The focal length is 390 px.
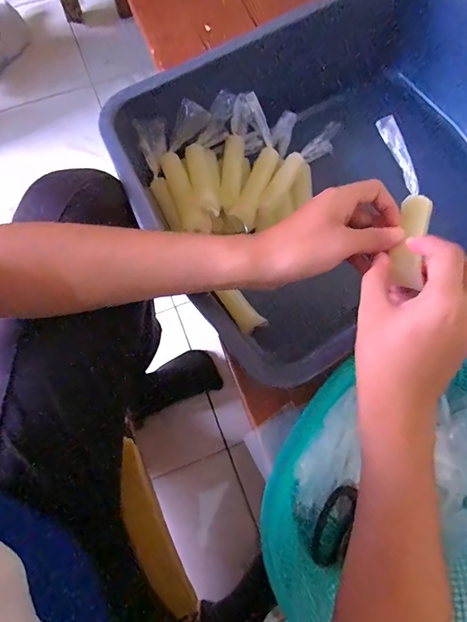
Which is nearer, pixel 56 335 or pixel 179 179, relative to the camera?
pixel 56 335

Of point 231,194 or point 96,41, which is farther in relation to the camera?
point 96,41

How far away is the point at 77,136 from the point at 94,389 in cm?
74.5

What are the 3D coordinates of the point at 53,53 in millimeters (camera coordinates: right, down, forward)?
(-475, -677, 1026)

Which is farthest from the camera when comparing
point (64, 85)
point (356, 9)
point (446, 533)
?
point (64, 85)

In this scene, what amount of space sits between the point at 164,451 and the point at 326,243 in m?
0.589

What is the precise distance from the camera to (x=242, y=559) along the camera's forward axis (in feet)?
2.247

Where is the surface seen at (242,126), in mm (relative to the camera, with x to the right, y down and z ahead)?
(13, -251, 530)

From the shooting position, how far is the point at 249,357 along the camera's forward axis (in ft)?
1.597

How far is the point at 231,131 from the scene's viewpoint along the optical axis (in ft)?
1.710

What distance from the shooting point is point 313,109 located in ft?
1.724

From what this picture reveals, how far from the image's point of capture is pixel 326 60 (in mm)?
492

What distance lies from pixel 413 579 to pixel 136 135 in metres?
0.499

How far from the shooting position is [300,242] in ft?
0.946

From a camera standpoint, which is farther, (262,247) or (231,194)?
(231,194)

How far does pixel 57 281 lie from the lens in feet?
0.992

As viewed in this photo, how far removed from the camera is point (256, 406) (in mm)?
481

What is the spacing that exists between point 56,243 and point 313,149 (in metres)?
0.387

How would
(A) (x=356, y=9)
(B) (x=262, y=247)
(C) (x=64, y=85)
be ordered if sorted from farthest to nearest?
1. (C) (x=64, y=85)
2. (A) (x=356, y=9)
3. (B) (x=262, y=247)

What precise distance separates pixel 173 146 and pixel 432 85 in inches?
13.81

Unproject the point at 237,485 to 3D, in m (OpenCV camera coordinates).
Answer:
(0.008, 0.332, 0.731)

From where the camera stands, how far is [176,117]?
0.470 m

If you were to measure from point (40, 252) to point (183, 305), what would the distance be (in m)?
0.519
